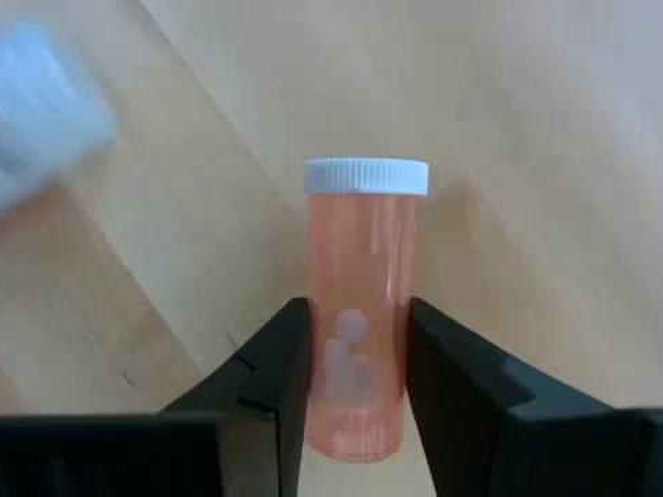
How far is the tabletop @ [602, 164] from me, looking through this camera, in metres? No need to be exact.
0.12 m
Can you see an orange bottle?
Yes
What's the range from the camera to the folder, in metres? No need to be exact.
Can't see any folder
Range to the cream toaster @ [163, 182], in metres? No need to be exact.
No cream toaster in this image
